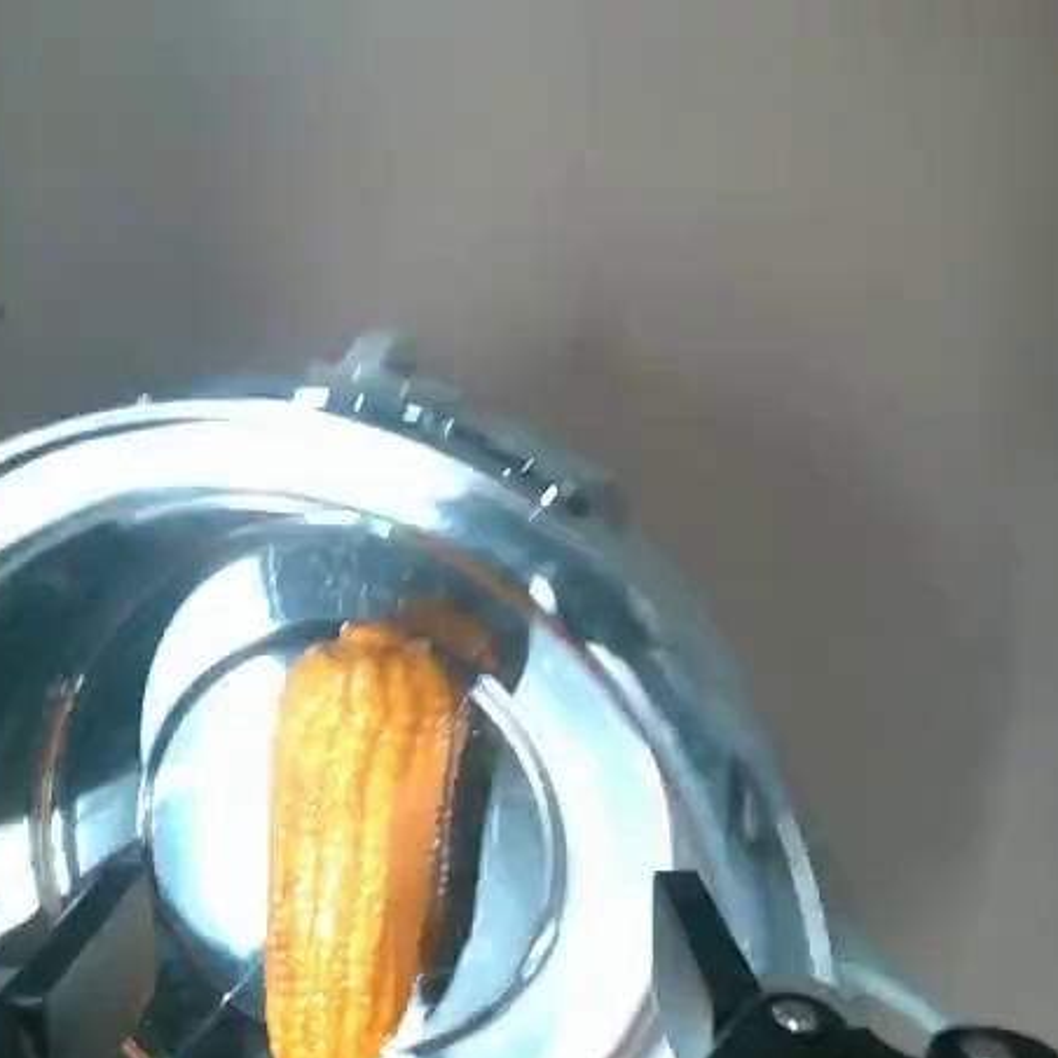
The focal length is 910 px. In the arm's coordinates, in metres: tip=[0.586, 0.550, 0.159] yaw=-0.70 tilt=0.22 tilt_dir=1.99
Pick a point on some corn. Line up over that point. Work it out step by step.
Corn: pixel (373, 712)
Where the gripper would land: (496, 755)
Gap right in the image ≈ -0.024 m
Gap up in the image ≈ 0.018 m
Image right, in the arm's axes = (cos(yaw), sin(yaw)) = (cos(-0.70), sin(-0.70)) = (0.765, -0.644)
Image up, in the arm's axes = (-sin(yaw), cos(yaw)) = (0.644, 0.765)
Move = gap right * image right + gap up * image up = -0.024 * (0.765, -0.644) + 0.018 * (0.644, 0.765) = (-0.007, 0.029) m
Goal = tip + move = (0.586, 0.550) + (-0.007, 0.029) = (0.579, 0.579) m
Length of the move = sqrt((-0.007)^2 + 0.029^2) = 0.030 m
Lined up already (within 0.02 m)? 0.030 >= 0.02, so no
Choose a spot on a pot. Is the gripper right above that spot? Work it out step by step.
Pot: pixel (29, 684)
Where the gripper would land: (496, 755)
Gap right in the image ≈ -0.133 m
Gap up in the image ≈ 0.019 m
Image right, in the arm's axes = (cos(yaw), sin(yaw)) = (cos(-0.70), sin(-0.70)) = (0.765, -0.644)
Image up, in the arm's axes = (-sin(yaw), cos(yaw)) = (0.644, 0.765)
Move = gap right * image right + gap up * image up = -0.133 * (0.765, -0.644) + 0.019 * (0.644, 0.765) = (-0.090, 0.100) m
Goal = tip + move = (0.586, 0.550) + (-0.090, 0.100) = (0.496, 0.650) m
Length of the move = sqrt((-0.090)^2 + 0.100^2) = 0.135 m
Lined up (within 0.02 m)? 0.135 >= 0.02, so no
